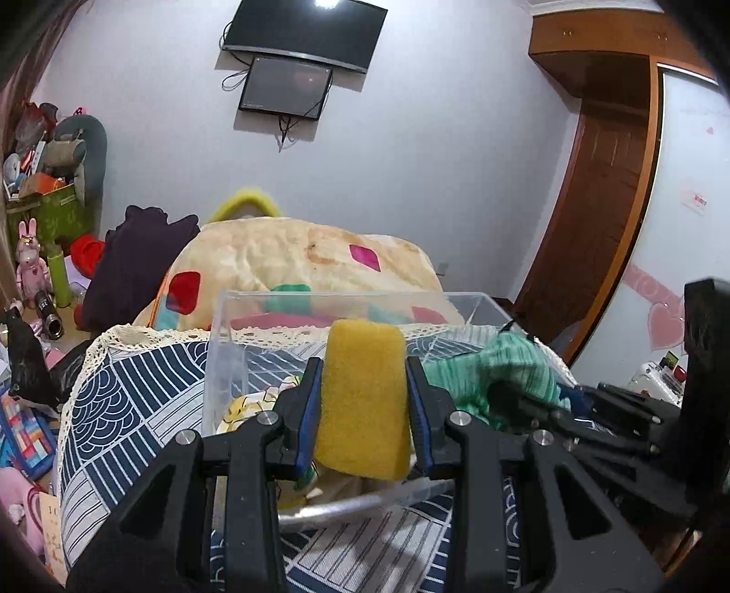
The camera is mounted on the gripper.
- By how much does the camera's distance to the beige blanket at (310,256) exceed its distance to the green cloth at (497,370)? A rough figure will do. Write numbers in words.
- twenty inches
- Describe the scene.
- A gripper holds a yellow sponge in front of a clear plastic bin, which sits on a blue and white patterned cloth. Behind it is a cream blanket with colored patches, with two dark screens mounted on the wall above. Assorted items are piled on the left, and a brown door is on the right.
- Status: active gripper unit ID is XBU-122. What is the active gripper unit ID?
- The active gripper unit ID is XBU-122.
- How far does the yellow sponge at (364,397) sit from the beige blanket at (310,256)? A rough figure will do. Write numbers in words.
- twenty-two inches
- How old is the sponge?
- Can't tell from the photo.
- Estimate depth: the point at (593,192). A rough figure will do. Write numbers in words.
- fifty-eight inches
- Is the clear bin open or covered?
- Open at the top.
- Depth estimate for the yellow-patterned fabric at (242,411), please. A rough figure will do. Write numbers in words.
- five inches
